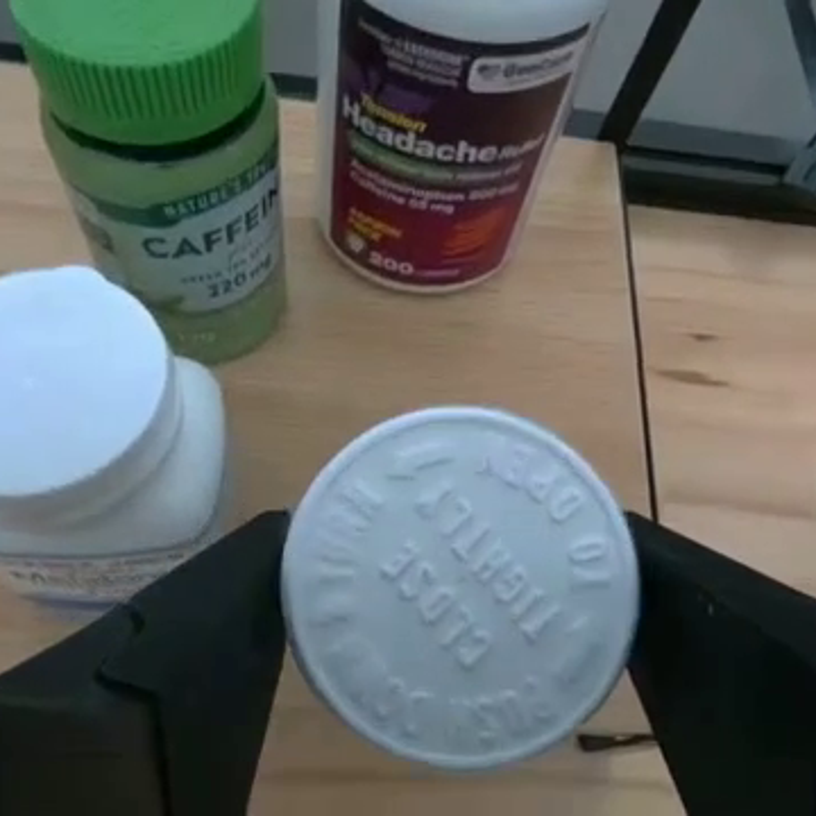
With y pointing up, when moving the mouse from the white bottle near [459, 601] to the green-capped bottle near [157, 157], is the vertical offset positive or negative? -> positive
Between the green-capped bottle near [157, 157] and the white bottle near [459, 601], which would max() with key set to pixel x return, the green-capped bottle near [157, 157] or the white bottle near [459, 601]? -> the white bottle
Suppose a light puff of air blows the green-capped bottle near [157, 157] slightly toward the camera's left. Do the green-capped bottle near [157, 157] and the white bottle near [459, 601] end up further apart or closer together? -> further apart
